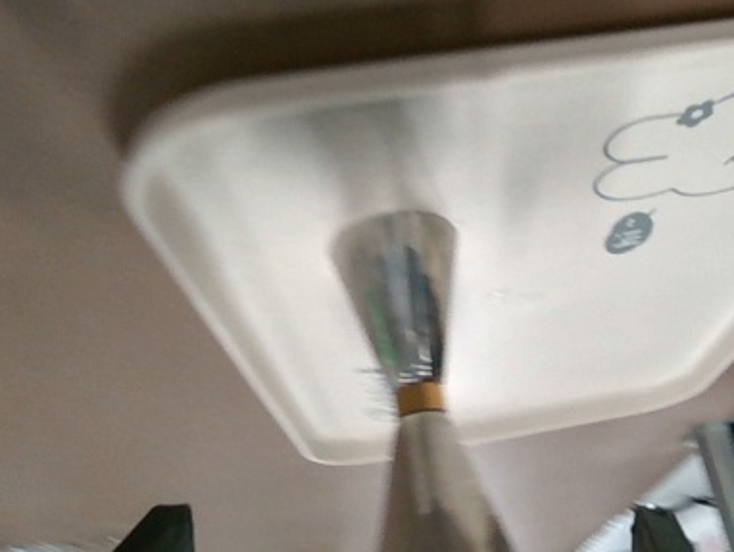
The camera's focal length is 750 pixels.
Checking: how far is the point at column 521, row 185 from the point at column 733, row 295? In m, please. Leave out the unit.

0.155

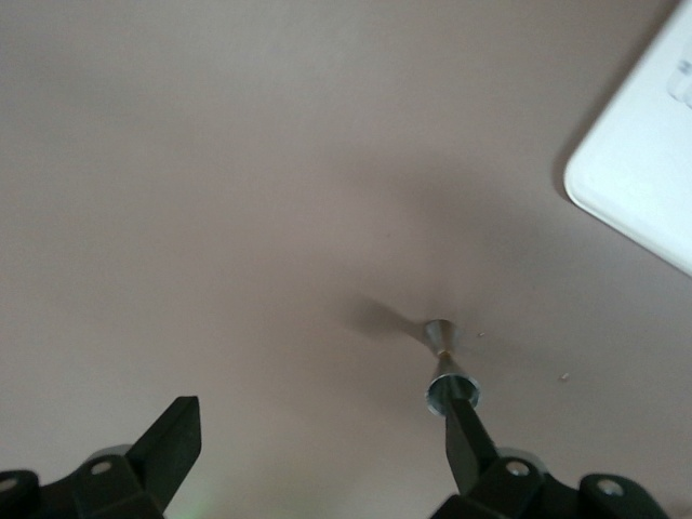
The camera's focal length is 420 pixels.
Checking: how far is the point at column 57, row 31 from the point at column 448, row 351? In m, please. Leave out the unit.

0.504

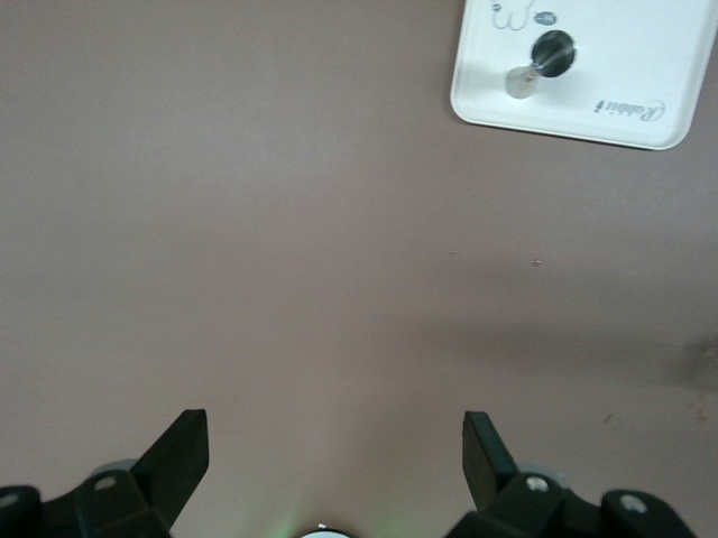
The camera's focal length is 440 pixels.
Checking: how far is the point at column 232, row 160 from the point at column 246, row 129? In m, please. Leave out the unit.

0.046

